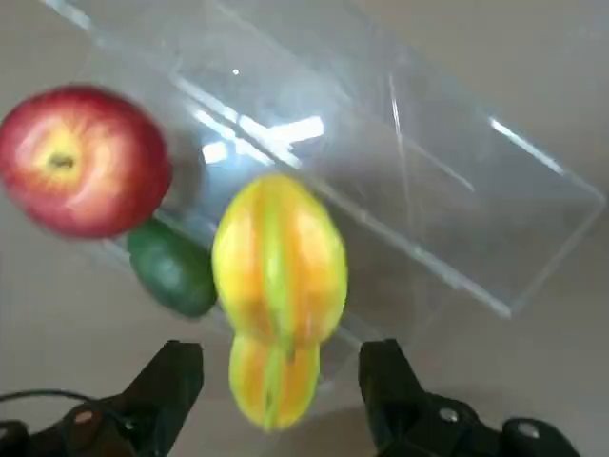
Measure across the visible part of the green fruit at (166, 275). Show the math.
Real span: about 5.1 cm
Endpoints: (154, 297), (189, 238)
Span in pixels = sqrt((189 - 154)^2 + (297 - 238)^2) = 69 px
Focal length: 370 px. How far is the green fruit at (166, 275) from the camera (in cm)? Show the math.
Depth = focal length * real span / span in pixels = 370 * 5.1 / 69 = 27.3 cm
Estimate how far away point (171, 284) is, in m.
0.261
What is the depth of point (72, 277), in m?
0.351
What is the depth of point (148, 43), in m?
0.309
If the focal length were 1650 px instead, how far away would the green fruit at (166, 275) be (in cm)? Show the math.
Depth = focal length * real span / span in pixels = 1650 * 5.1 / 69 = 122.0 cm
